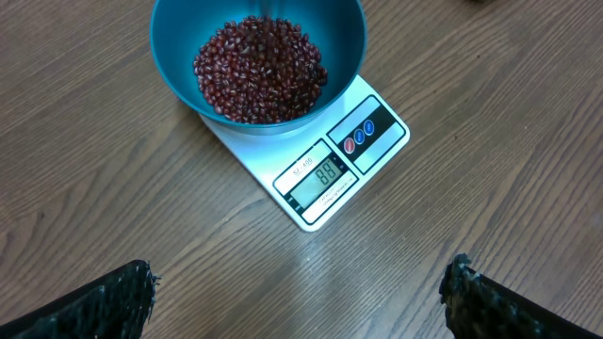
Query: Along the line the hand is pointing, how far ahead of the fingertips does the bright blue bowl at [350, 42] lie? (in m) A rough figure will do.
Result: 0.21 m
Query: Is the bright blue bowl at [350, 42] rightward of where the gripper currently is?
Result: yes
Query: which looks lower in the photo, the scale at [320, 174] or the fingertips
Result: the fingertips
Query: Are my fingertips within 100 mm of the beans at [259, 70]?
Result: no
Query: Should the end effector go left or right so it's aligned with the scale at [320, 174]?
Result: right
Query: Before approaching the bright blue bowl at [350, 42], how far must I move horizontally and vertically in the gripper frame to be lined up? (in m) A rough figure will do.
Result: 0.04 m to the right / 0.06 m up
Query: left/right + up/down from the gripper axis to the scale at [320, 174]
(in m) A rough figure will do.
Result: 0.02 m to the right / 0.06 m down
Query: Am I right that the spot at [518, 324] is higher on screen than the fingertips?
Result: no
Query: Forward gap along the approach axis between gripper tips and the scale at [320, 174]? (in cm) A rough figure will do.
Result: 19 cm
